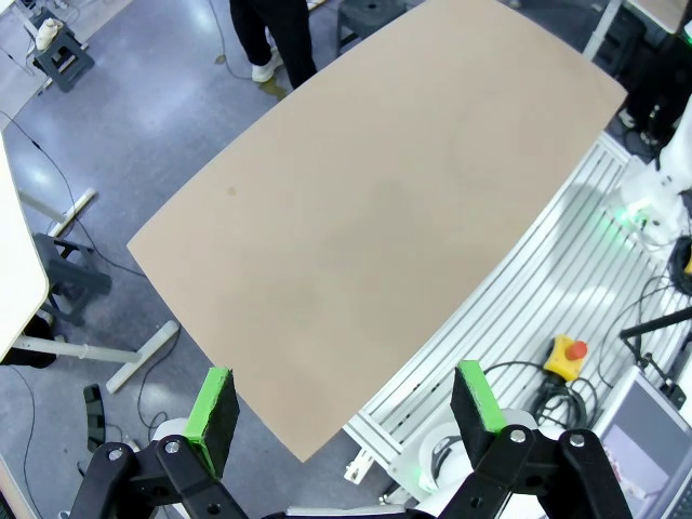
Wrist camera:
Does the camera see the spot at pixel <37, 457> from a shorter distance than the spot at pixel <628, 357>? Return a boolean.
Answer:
False
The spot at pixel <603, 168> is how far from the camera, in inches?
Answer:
35.0 inches.
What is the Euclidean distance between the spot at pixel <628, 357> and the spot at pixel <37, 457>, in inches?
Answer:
105.7 inches.
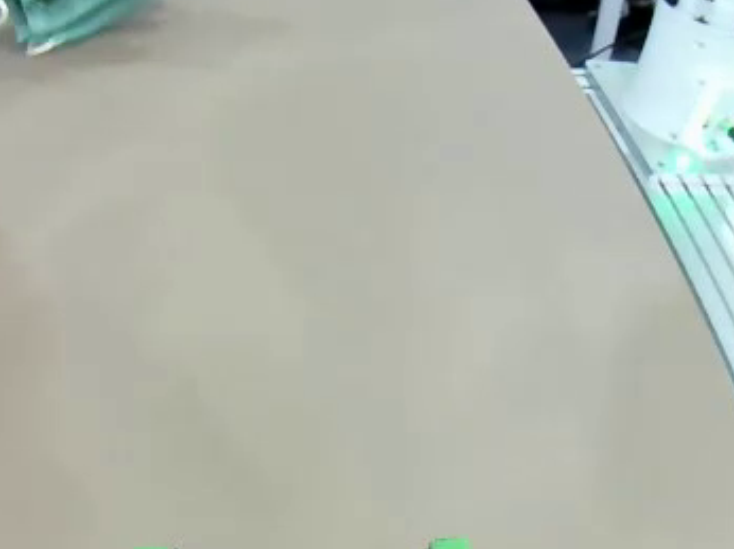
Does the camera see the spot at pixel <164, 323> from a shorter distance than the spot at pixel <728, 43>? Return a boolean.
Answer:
True
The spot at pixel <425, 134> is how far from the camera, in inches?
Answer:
24.3 inches.
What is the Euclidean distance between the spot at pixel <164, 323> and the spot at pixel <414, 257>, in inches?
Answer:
6.7 inches.
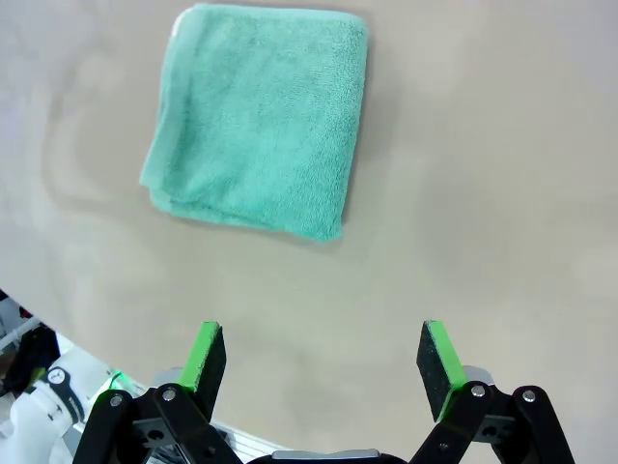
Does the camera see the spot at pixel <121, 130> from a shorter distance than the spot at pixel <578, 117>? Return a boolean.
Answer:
False
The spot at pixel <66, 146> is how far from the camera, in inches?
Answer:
13.2 inches.
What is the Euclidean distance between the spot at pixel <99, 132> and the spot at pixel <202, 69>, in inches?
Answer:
5.7 inches.
